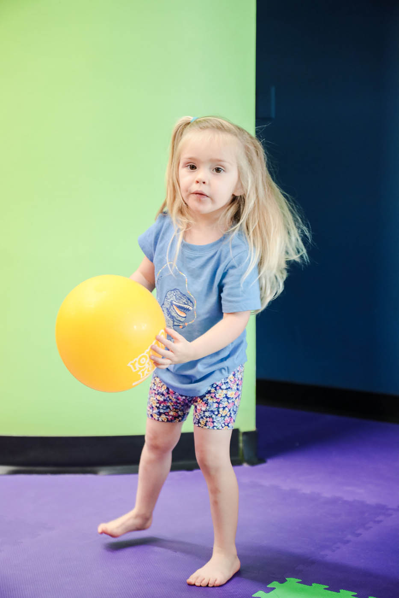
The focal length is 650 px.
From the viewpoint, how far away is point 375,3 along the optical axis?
356 cm

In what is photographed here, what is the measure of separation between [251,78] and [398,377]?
1850mm

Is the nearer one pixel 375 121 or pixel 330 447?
pixel 330 447

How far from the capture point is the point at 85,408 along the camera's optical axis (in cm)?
266

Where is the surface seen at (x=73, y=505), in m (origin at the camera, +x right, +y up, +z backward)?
(-0.44, -0.72, -2.24)

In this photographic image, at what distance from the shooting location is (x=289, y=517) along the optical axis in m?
2.16

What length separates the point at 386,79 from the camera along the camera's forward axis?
355cm

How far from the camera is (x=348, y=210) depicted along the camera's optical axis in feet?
12.3

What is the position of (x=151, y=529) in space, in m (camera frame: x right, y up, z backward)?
(-0.15, -0.73, -2.05)

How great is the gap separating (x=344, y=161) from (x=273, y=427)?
5.16 feet

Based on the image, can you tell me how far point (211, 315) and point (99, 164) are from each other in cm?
112

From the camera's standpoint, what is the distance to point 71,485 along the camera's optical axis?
2.45m

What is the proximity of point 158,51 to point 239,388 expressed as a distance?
4.85 ft

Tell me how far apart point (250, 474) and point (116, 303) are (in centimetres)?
139

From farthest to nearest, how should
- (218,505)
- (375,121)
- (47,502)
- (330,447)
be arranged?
(375,121) > (330,447) > (47,502) > (218,505)

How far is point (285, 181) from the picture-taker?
12.9ft

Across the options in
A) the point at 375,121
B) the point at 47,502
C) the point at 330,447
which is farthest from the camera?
the point at 375,121

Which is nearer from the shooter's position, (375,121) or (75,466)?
(75,466)

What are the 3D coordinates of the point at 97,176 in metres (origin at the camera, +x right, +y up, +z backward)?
(-0.41, 0.49, -2.61)

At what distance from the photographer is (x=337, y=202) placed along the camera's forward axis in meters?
3.77

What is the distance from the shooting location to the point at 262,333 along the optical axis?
4.10 metres

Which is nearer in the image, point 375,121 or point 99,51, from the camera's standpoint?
point 99,51

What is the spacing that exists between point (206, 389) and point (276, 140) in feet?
8.27
